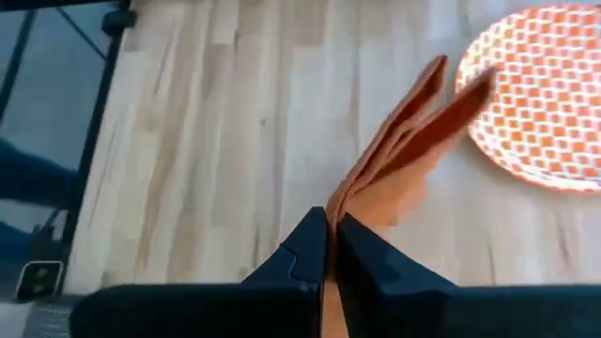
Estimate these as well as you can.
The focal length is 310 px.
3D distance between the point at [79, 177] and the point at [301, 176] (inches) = 12
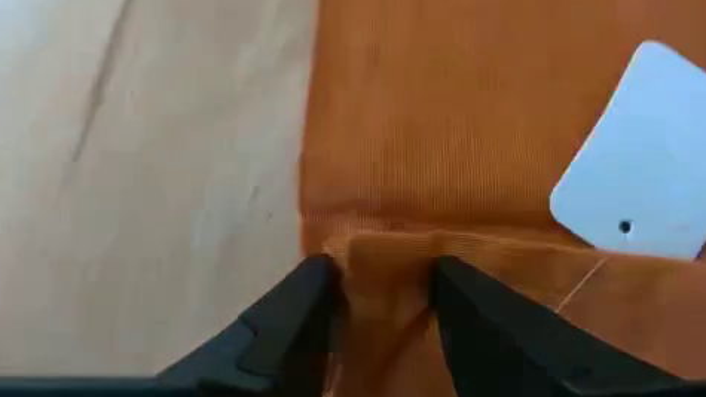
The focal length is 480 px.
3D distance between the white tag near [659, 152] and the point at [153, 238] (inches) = 5
